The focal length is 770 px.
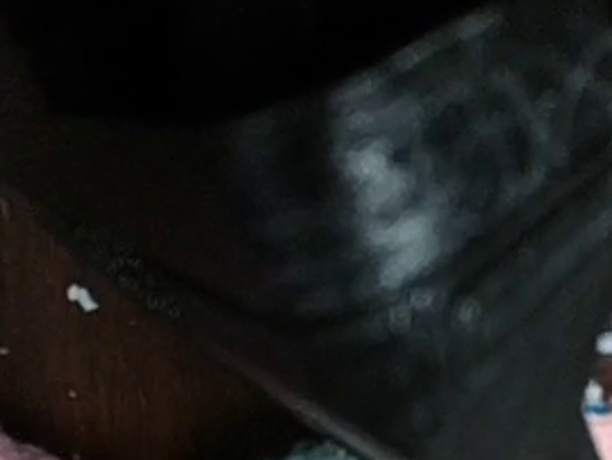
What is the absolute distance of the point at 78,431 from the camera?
0.364 ft

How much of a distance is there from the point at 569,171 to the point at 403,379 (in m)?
0.01

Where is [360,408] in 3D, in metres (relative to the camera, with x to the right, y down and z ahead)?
(0.003, 0.009, 0.040)

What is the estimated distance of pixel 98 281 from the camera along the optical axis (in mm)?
112

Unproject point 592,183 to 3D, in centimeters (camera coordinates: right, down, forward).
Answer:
(1.6, -0.3, 4.1)

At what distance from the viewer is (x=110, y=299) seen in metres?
0.11

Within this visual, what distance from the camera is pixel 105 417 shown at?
0.365ft

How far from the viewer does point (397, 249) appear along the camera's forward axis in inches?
1.41

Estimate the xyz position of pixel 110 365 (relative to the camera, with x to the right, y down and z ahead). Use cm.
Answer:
(-3.0, 1.9, 11.2)

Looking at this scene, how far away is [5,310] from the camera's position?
0.369 feet

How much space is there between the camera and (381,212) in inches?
1.39

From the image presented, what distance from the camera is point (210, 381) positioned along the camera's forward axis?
0.365ft

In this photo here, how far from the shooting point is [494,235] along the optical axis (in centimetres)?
3.8
